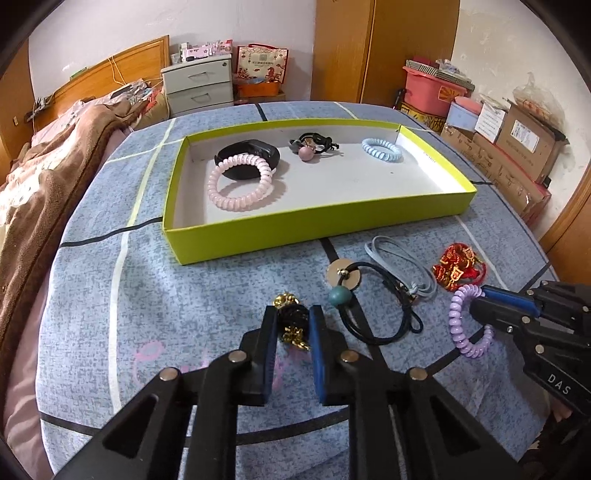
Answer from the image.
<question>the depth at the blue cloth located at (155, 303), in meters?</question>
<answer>0.125</answer>
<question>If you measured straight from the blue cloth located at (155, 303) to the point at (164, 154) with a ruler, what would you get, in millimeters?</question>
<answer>208</answer>
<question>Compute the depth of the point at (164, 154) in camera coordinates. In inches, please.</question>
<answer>9.3</answer>
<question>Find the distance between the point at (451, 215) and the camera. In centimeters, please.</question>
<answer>19.0</answer>
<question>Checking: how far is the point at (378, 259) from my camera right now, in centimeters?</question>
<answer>15.0</answer>
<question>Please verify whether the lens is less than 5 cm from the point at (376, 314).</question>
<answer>no</answer>
